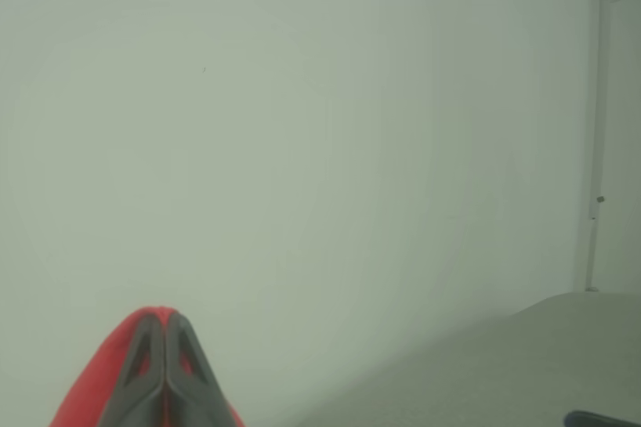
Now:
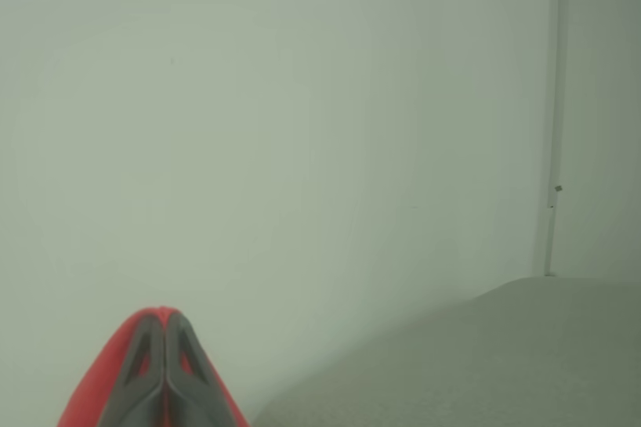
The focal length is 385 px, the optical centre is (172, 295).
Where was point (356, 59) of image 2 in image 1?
[391, 67]
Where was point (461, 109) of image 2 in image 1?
[498, 117]
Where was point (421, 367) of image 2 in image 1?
[463, 388]
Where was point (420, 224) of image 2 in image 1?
[456, 236]
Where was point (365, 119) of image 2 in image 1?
[400, 128]
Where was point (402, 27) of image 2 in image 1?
[438, 35]
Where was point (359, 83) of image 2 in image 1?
[394, 92]
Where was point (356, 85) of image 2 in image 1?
[392, 94]
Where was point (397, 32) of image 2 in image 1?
[433, 40]
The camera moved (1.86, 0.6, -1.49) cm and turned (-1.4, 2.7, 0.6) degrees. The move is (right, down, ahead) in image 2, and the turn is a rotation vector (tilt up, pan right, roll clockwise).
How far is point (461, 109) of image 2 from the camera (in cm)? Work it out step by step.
In image 1: (498, 117)
Lens distortion: too large to triangulate
Depth ≈ 94.5 cm
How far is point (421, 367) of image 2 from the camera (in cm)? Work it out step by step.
In image 1: (463, 388)
Lens distortion: too large to triangulate
Depth ≈ 66.0 cm
